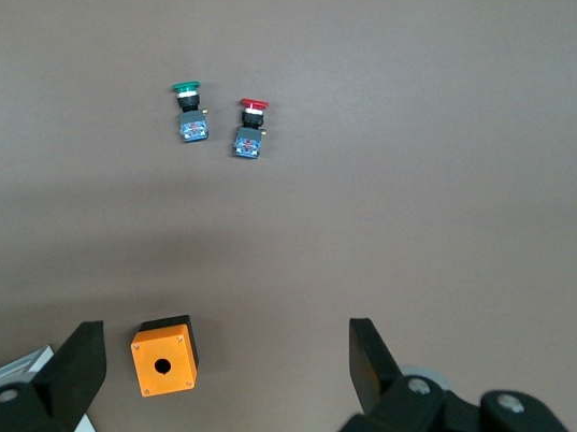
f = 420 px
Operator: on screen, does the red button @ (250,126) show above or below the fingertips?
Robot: In the picture, the red button @ (250,126) is above the fingertips.
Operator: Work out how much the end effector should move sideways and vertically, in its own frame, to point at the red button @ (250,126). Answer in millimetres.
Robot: The gripper should go 9 millimetres to the right and 80 millimetres up.
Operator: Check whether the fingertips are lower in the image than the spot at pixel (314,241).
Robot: Yes.
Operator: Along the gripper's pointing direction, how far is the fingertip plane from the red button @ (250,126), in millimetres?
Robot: Roughly 416 millimetres ahead of the tips.
